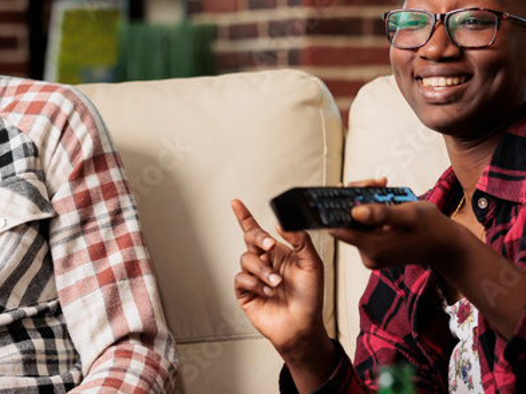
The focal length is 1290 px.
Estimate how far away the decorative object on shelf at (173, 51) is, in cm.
346.1
